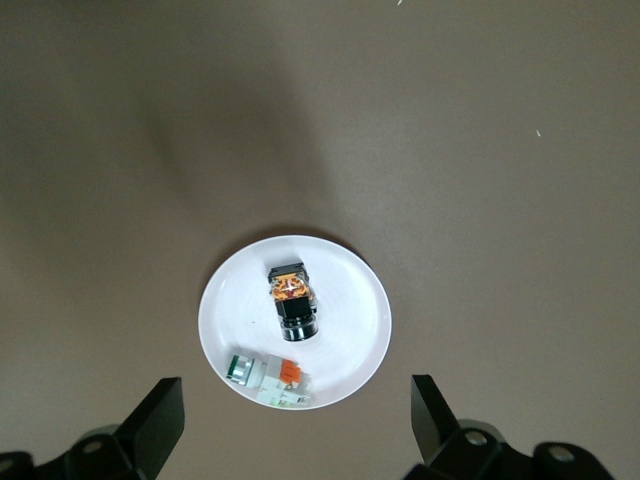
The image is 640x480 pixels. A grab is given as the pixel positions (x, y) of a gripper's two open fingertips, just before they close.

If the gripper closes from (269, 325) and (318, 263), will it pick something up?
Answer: Yes

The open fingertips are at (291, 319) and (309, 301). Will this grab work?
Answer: No

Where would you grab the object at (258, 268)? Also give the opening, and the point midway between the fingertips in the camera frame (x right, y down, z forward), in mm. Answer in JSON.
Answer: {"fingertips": [[268, 321], [327, 326]], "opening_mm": 58, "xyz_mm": [-24, 81, 379]}

